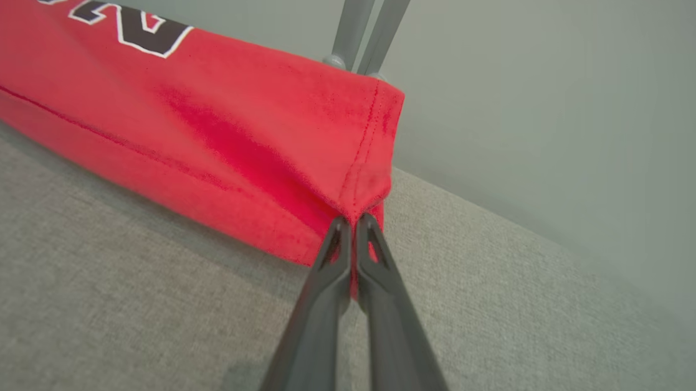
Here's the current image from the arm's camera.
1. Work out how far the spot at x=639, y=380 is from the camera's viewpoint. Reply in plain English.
The camera is separated from the spot at x=639, y=380 by 20.1 cm.
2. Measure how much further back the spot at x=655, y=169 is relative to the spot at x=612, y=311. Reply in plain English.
The distance from the camera to the spot at x=655, y=169 exceeds that to the spot at x=612, y=311 by 13.7 cm.
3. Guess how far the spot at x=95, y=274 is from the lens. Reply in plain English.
From the lens, the spot at x=95, y=274 is about 12.5 cm away.
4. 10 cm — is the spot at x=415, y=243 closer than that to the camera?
no
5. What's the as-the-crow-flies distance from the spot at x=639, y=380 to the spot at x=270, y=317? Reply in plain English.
A string stretched from the spot at x=639, y=380 to the spot at x=270, y=317 would measure 25.2 cm.
